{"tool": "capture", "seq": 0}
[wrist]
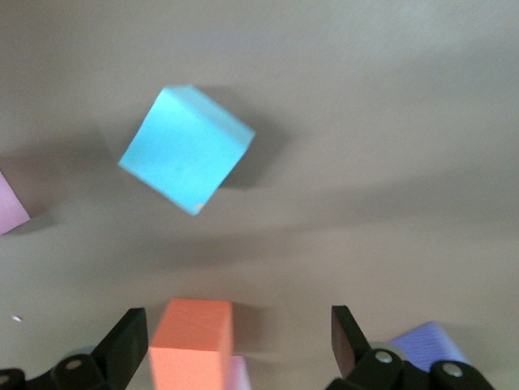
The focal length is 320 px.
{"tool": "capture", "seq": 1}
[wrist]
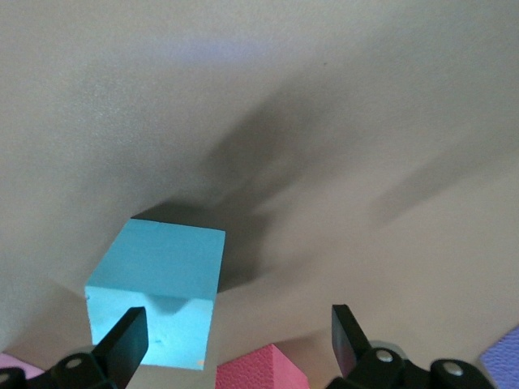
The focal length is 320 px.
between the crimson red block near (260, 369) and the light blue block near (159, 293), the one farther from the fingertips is the crimson red block.
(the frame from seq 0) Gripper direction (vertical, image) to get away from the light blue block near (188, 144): down.
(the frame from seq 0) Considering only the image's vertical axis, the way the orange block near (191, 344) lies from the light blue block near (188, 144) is down.
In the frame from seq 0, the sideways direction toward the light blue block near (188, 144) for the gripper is left.
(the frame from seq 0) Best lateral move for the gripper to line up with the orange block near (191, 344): left.
